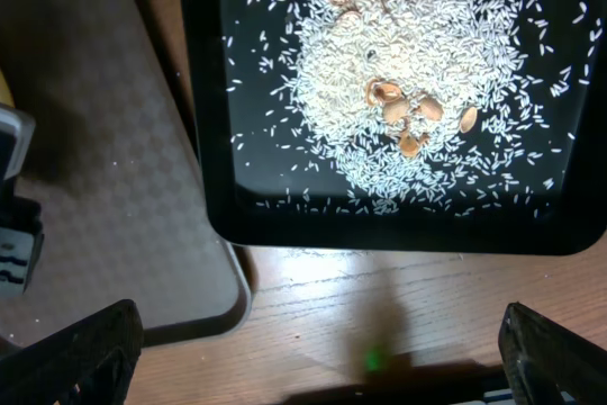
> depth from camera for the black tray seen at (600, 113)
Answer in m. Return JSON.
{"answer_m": 0.24}
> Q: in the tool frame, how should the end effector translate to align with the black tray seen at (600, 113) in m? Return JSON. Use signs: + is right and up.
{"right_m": 0.19, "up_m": 0.02}
